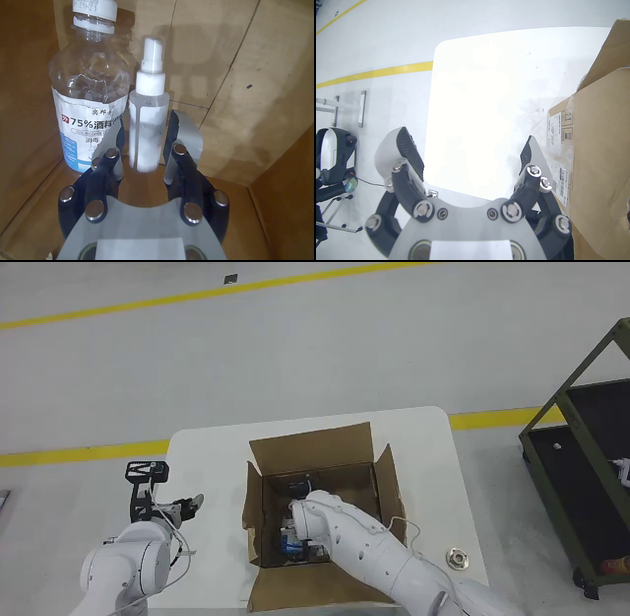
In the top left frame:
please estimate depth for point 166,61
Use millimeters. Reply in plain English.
The camera is separated from point 166,61 by 122 mm.

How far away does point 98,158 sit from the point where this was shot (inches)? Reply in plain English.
Point 98,158 sits 3.4 in from the camera.

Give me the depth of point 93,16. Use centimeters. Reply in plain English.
Point 93,16 appears at a camera distance of 7.3 cm.

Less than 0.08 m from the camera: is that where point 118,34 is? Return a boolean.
False

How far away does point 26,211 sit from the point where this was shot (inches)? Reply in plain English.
The estimated depth of point 26,211 from the camera is 4.7 in.

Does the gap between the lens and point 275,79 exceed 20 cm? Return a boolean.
False

